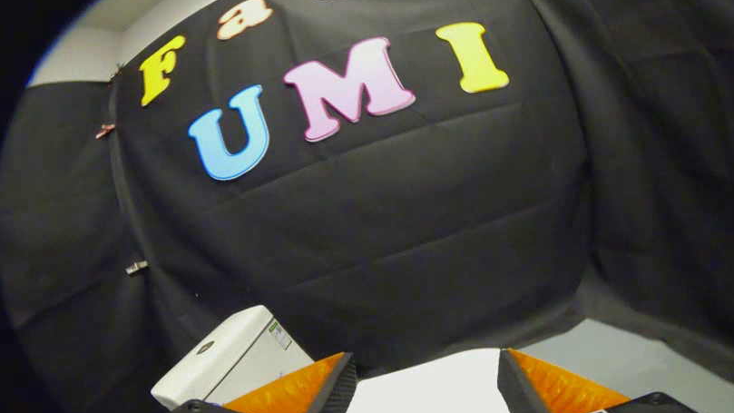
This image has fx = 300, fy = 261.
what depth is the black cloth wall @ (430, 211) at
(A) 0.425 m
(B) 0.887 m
(B) 0.887 m

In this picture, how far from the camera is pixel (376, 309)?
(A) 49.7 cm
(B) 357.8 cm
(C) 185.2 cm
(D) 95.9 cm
(D) 95.9 cm

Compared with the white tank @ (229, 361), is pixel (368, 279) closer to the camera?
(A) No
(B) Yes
(A) No

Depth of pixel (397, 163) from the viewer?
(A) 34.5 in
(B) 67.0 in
(A) 34.5 in

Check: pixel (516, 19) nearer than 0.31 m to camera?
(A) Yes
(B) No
(B) No

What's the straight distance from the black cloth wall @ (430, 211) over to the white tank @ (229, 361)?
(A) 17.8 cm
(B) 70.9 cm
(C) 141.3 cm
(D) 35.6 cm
(B) 70.9 cm

